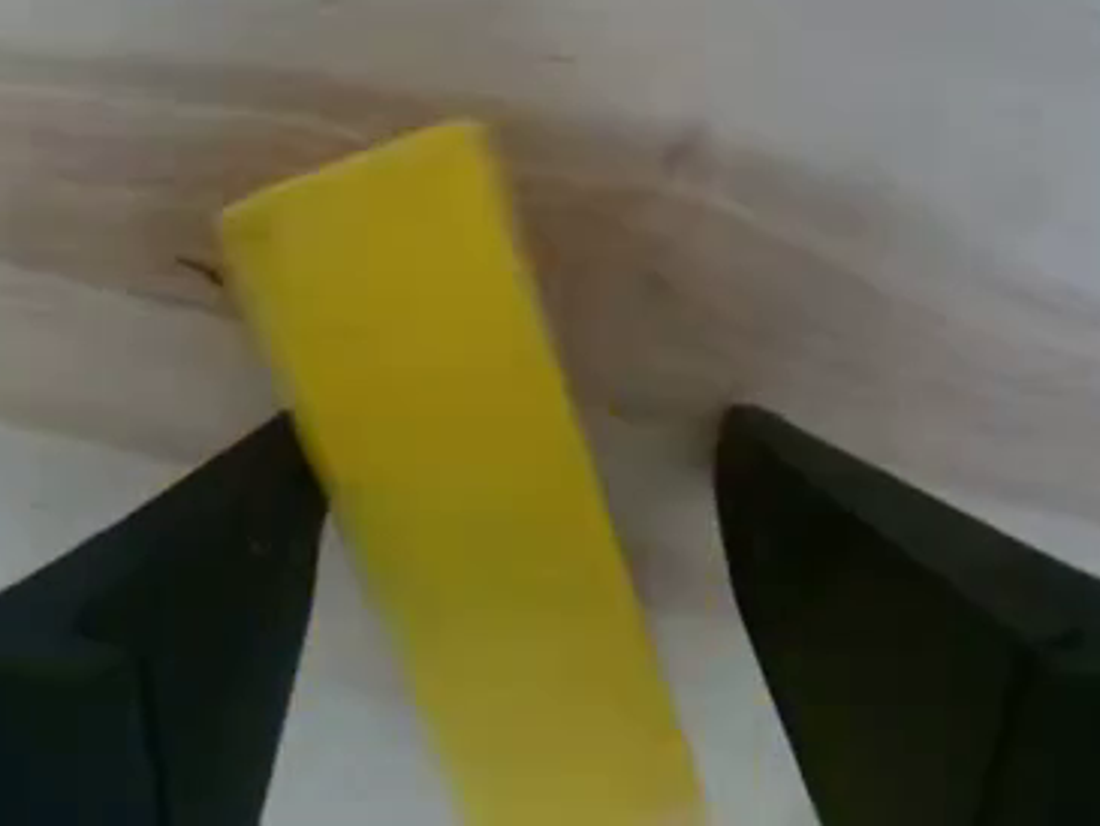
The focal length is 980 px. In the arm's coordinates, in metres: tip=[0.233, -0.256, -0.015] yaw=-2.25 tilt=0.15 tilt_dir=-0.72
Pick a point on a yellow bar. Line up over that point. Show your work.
Yellow bar: pixel (447, 492)
Going straight down, the gripper lands at: (522, 456)
Error right in the picture ≈ -0.009 m
Error up in the picture ≈ 0.003 m
Picture right, in the arm's axes = (cos(yaw), sin(yaw)) = (cos(-2.25), sin(-2.25)) = (-0.628, -0.778)
Picture up, in the arm's axes = (-sin(yaw), cos(yaw)) = (0.778, -0.628)
Move = error right × picture right + error up × picture up = -0.009 × (-0.628, -0.778) + 0.003 × (0.778, -0.628) = (0.008, 0.005) m
Goal = tip + move = (0.233, -0.256) + (0.008, 0.005) = (0.241, -0.251) m
Distance to move = √(0.008² + 0.005²) = 0.009 m
Lined up to begin with (within 0.02 m)? 0.009 < 0.02, so yes
